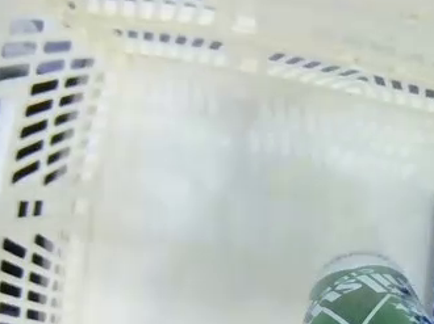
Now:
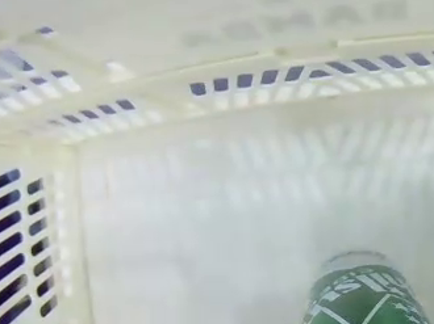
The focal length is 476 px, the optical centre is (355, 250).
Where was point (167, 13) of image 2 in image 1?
[328, 17]
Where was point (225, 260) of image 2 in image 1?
[230, 186]
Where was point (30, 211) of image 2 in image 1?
[92, 96]
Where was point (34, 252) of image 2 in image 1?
[84, 131]
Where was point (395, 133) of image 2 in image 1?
[384, 133]
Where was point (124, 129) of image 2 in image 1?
[186, 59]
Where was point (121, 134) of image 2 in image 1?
[179, 62]
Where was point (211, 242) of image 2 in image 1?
[223, 169]
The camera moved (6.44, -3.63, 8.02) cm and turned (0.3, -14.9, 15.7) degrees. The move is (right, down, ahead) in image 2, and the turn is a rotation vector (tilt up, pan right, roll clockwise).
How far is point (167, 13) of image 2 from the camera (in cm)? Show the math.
Match in image 1: (328, 17)
Lens distortion: too large to triangulate
Depth ≈ 11.7 cm
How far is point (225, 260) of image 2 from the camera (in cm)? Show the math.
Match in image 1: (230, 186)
Lens distortion: small
Corrected for the turn = (230, 186) rotated by (-0.3, 14.9, -15.7) degrees = (343, 209)
Parallax in x = 343 − 225 = 118 px
Pixels from centre = 343 − 355 = -12 px
Depth = (focal length × move right − pixels from centre × move ahead) ÷ parallax = (476 × 6.44 − (-12) × 8.02) ÷ 118 = (3065.44 − (-96.24)) ÷ 118 = 3161.68 ÷ 118 = 26.8 cm
